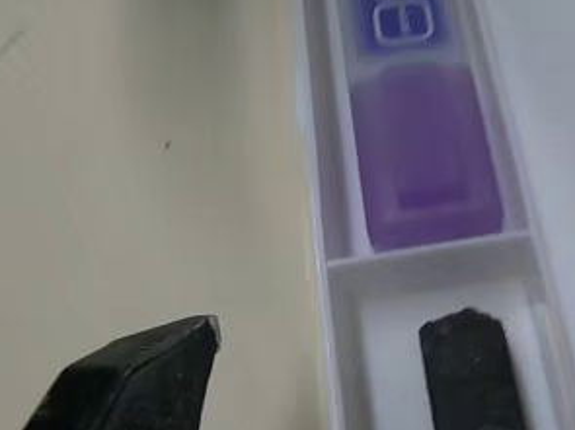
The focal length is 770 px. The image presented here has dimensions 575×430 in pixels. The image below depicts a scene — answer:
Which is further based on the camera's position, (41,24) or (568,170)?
(41,24)

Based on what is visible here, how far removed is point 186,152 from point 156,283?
3.1cm

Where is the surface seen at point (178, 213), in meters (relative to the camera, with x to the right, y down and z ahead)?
(-0.022, 0.000, 0.162)

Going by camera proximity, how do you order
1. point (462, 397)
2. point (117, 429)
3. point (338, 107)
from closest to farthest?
point (117, 429) < point (462, 397) < point (338, 107)

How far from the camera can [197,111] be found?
17.4cm

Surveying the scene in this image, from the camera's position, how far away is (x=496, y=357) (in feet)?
0.420

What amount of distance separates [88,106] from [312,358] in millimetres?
80

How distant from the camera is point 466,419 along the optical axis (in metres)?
0.125

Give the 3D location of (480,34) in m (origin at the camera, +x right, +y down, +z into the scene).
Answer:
(0.043, -0.040, 0.167)

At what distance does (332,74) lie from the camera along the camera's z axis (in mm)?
172

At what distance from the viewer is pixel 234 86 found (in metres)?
0.176

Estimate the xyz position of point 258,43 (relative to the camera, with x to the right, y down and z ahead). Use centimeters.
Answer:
(-0.6, -3.9, 18.1)

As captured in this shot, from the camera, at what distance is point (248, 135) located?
16.9 centimetres

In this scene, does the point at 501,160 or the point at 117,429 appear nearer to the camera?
the point at 117,429

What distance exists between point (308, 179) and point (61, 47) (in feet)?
0.235

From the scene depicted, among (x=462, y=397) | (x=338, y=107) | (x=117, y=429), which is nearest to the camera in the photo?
(x=117, y=429)

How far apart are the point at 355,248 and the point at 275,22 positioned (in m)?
0.063

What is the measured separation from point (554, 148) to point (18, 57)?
12.5 cm

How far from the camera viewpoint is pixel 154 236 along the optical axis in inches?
6.32

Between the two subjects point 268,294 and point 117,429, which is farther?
point 268,294

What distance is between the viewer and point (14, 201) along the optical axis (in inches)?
6.75

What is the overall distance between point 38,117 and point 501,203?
0.105 meters

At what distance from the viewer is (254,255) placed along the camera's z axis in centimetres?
15.4
